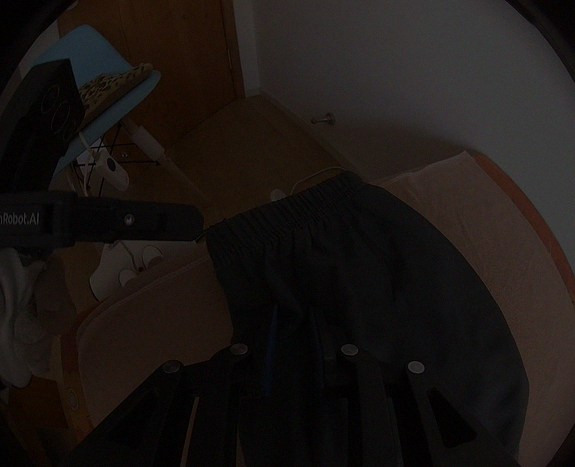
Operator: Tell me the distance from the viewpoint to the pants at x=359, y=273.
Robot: 10.5 centimetres
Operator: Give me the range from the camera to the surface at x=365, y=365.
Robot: 6.4 centimetres
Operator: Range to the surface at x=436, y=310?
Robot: 9.7 centimetres
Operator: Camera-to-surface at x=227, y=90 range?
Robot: 96.4 centimetres
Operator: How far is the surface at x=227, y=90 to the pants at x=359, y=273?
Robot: 130.0 centimetres
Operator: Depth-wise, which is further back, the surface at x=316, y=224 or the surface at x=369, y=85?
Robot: the surface at x=369, y=85
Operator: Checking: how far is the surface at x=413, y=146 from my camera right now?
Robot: 40.6 centimetres
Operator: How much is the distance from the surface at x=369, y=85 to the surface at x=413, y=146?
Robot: 19.7 centimetres
